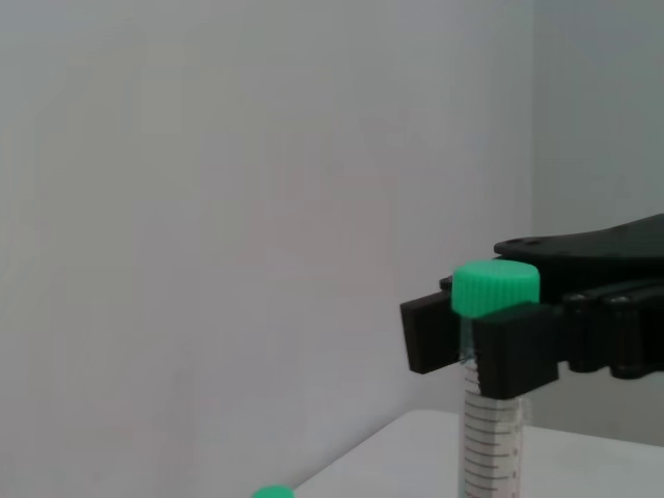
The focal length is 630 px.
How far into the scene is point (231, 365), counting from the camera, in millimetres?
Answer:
432 millimetres.
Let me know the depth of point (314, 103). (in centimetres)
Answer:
48.7 centimetres.
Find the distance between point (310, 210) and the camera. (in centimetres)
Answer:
48.7 centimetres.
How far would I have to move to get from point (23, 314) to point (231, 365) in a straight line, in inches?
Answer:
5.8 inches.
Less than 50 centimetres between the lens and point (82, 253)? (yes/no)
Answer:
Yes.
